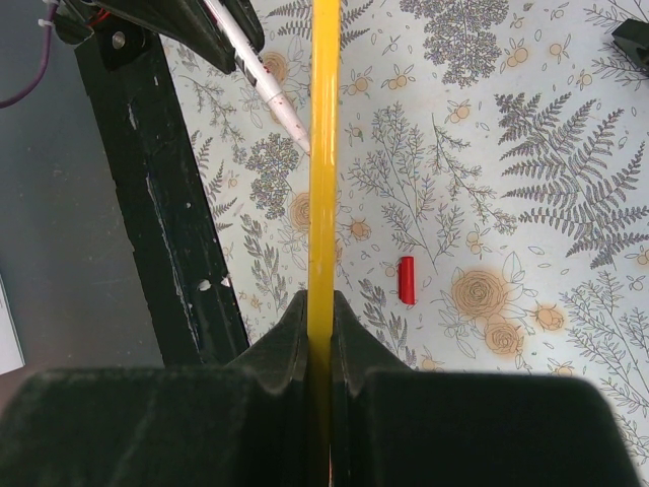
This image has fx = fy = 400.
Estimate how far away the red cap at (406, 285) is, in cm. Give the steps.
True span ≈ 4.2 cm
Endpoints: (406, 256), (406, 303)
Apparent span = 303 − 256 = 47 px
Depth = focal length × true span / apparent span = 400 × 4.2 / 47 = 35.7 cm
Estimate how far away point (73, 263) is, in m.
0.516
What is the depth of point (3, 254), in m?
0.570
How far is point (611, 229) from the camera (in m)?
0.299
